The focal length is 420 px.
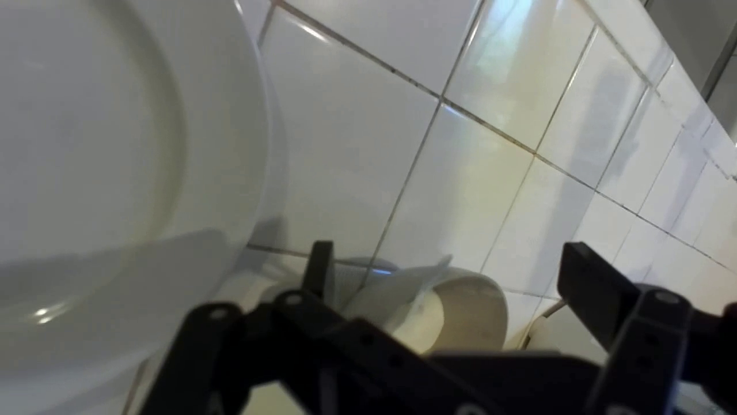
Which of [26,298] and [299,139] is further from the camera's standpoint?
[299,139]

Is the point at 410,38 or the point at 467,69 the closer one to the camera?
the point at 410,38

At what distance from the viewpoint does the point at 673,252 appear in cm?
57.9

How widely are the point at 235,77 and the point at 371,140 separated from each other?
89mm

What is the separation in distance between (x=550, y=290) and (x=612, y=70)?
21.0 centimetres

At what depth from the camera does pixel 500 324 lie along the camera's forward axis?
0.884ft

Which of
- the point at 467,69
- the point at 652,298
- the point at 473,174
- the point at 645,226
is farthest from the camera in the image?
the point at 645,226

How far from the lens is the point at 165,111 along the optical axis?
0.536ft

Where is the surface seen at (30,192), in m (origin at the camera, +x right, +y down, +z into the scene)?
(-0.122, -0.006, 0.152)

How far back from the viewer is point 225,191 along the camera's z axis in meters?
0.179

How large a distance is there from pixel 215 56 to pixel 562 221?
333 millimetres

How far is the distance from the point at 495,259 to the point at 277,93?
0.231 metres

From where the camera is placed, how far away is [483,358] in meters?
0.095

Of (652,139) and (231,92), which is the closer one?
(231,92)

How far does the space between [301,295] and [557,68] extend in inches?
10.64

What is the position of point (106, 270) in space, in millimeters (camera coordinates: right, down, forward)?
(-107, 25, 172)

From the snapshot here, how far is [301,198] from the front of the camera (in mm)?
223

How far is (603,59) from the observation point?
330mm

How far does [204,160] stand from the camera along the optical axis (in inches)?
6.77

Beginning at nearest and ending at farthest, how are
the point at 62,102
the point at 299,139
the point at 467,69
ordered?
the point at 62,102
the point at 299,139
the point at 467,69

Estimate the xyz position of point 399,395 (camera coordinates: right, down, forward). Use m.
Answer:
(0.005, 0.033, 0.075)

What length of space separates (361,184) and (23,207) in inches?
5.92

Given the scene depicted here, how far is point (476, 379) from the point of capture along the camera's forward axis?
0.286 feet
